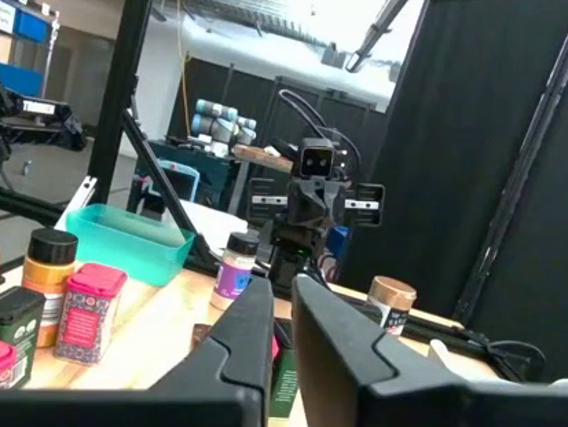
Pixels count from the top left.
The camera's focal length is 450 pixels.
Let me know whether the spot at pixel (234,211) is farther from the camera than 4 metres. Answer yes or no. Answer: No.
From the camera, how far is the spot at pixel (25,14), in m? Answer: 3.84 metres.
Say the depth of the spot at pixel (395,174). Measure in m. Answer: 1.66 metres.
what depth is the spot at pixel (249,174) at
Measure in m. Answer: 2.99 metres.
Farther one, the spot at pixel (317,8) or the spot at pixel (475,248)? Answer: The spot at pixel (317,8).
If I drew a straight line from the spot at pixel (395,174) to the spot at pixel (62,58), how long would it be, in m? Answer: 4.43 metres.
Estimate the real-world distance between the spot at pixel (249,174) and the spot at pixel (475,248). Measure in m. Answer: 1.80 metres.
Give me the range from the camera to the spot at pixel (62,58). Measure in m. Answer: 4.67 metres.
